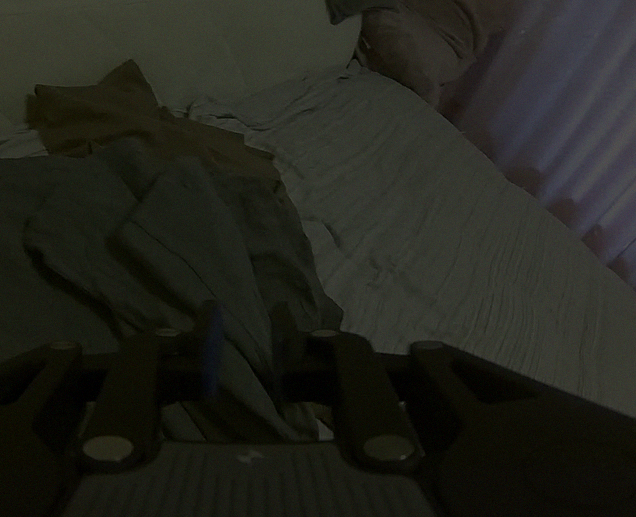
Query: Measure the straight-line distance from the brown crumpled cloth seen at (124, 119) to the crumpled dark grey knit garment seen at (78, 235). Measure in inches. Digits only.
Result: 6.8
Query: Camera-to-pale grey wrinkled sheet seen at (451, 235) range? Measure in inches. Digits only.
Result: 35.6
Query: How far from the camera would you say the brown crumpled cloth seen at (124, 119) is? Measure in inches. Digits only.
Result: 18.1
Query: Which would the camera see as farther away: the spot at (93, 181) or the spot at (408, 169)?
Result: spot at (408, 169)
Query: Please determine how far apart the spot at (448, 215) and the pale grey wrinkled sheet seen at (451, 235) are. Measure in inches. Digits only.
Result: 2.3
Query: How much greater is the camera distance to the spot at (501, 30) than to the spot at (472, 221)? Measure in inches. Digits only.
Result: 16.1
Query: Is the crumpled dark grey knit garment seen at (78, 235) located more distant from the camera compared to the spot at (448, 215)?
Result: No
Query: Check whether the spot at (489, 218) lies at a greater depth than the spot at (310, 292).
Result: Yes
